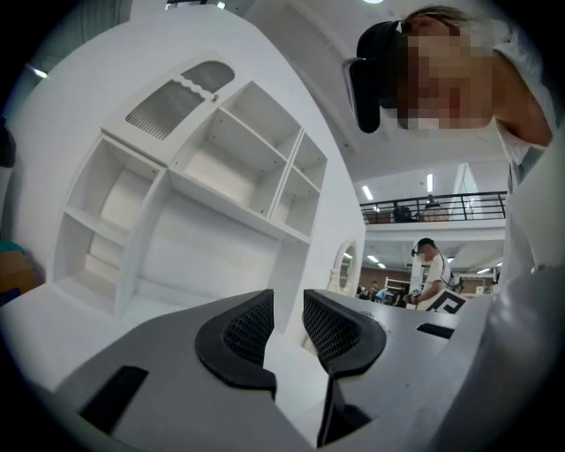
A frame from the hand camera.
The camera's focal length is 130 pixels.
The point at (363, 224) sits 2110mm from the camera.
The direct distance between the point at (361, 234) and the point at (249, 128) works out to 2146mm.
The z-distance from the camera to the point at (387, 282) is 6389mm.
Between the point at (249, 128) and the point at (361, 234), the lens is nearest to the point at (249, 128).
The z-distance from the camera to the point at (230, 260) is 667mm.
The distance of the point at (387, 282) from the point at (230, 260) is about 9010mm.
